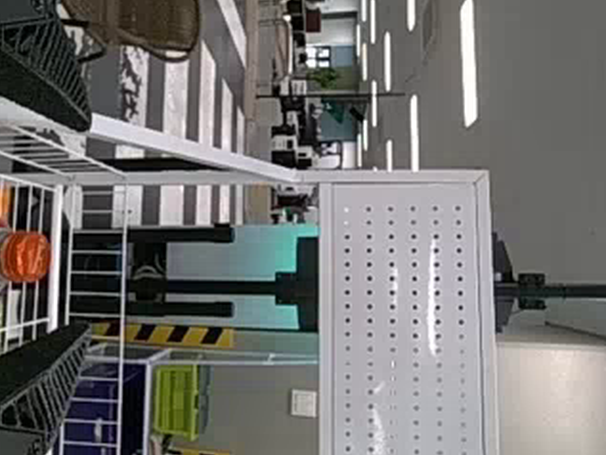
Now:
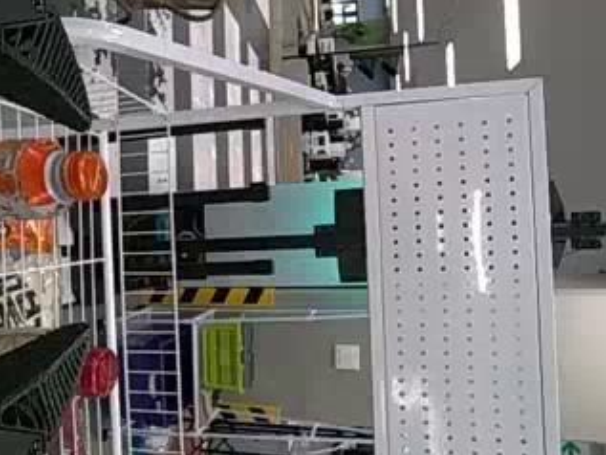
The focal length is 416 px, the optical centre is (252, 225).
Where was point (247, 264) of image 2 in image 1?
[206, 306]
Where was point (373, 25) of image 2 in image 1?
[344, 72]
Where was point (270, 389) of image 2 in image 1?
[223, 435]
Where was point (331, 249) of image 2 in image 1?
[291, 297]
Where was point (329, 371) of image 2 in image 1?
[285, 417]
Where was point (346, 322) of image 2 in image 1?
[304, 367]
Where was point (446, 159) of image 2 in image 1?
[398, 241]
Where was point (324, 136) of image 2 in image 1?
hidden
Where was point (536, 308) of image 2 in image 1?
[480, 394]
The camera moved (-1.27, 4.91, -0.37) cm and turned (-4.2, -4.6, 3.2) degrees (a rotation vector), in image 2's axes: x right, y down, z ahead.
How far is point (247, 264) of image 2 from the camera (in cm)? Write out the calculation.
Match in image 1: (206, 306)
Lens distortion: small
Corrected for the turn = (206, 306) rotated by (4.2, 4.6, -3.2) degrees = (244, 276)
Disparity in y = 276 − 264 = 12 px
Pixels from centre = 276 − 225 = 51 px
Depth = (focal length × move down − pixels from centre × move ahead) / disparity = (416 × 4.91 − 51 × (-0.37)) / 12 = (2042.56 − (-18.87)) / 12 = 2061.43 / 12 = 171.8 cm
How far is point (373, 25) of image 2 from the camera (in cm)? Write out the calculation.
Match in image 1: (344, 72)
Lens distortion: small
Corrected for the turn = (344, 72) rotated by (4.2, 4.6, -3.2) degrees = (373, 26)
Disparity in y = 26 − 25 = 1 px, too small to triangulate
Depth by eye ≈ 718.8 cm
